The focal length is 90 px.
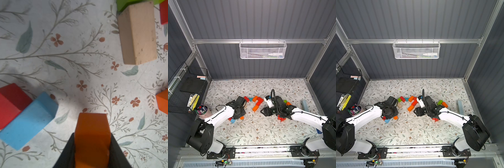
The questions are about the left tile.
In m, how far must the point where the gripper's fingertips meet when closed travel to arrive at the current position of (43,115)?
0.056

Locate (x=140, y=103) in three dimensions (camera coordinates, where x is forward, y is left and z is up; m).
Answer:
(0.150, -0.095, -0.030)

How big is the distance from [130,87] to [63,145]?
0.135 meters

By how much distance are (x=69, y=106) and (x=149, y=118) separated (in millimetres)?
141

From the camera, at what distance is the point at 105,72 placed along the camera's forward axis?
13.3cm

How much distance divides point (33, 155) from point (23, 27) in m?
0.165

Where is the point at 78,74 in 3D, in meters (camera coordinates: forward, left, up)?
(0.130, 0.006, 0.013)

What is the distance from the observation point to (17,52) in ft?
0.386

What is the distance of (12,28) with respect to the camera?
0.112 metres

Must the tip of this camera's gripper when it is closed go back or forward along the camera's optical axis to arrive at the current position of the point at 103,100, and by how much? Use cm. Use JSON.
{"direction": "forward", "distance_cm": 4.7}

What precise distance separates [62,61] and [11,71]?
6.1 centimetres

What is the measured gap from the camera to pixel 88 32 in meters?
0.120

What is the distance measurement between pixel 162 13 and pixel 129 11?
6.9 centimetres

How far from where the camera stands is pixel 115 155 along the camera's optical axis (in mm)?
64

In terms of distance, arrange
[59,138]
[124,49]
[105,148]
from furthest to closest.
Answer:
[59,138] > [124,49] > [105,148]

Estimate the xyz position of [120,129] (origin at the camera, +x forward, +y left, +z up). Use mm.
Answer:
(156, -62, -73)

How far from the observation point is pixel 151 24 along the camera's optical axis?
98 millimetres

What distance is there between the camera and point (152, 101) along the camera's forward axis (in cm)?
15.2

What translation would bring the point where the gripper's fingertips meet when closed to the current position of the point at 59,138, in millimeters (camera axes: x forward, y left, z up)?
(52, 44, -27)

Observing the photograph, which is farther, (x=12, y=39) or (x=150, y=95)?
(x=150, y=95)

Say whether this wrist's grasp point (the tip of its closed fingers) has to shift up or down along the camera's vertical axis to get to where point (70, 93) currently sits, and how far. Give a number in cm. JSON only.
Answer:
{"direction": "up", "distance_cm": 3.8}

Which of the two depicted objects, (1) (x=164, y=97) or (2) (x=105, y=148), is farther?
(1) (x=164, y=97)

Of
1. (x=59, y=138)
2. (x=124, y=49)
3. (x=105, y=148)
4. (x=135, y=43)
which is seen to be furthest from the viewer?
(x=59, y=138)

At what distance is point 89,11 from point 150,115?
179 mm

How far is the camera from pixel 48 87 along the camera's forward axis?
0.130 m

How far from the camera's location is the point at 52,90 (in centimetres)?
13.1
